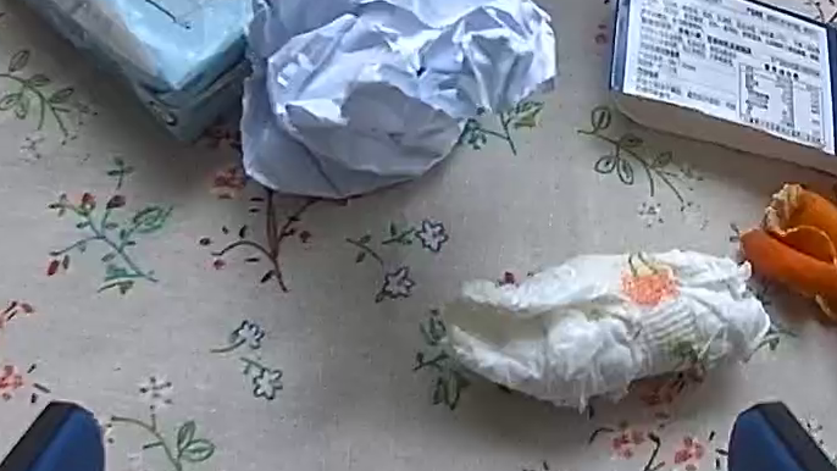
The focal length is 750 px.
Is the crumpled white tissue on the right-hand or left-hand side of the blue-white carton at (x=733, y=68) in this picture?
left

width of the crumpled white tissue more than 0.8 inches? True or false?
true

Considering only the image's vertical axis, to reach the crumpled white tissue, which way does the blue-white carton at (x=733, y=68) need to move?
down

